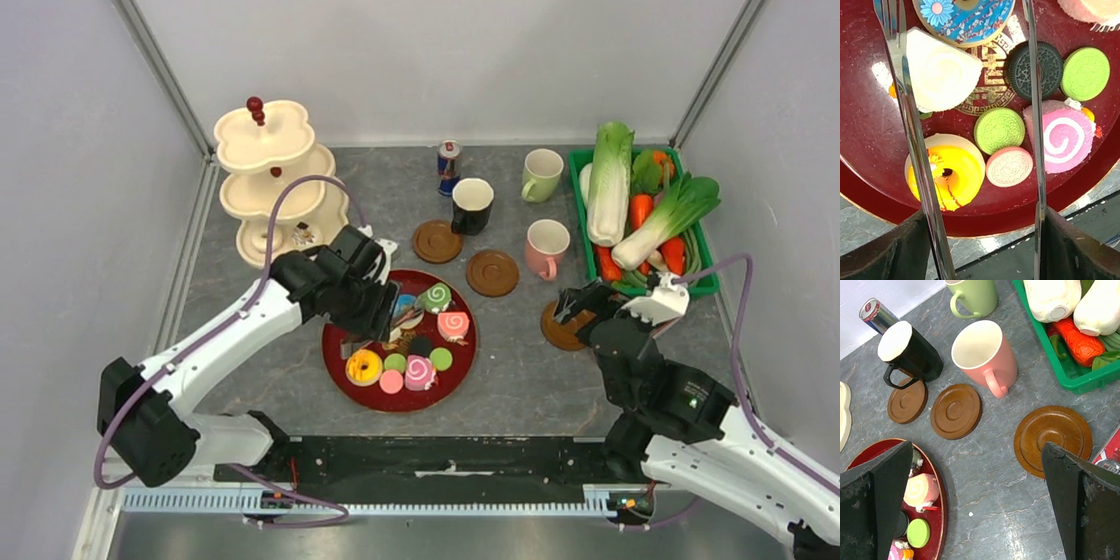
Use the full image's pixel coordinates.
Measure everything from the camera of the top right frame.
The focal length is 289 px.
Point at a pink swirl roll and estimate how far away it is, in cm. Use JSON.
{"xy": [1062, 138], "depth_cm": 23.6}
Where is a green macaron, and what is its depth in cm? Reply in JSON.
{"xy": [999, 130], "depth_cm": 25.2}
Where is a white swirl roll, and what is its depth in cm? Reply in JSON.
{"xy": [942, 67], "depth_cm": 19.2}
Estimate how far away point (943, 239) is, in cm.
12.5
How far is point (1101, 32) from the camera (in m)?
0.24
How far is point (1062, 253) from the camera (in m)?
0.10
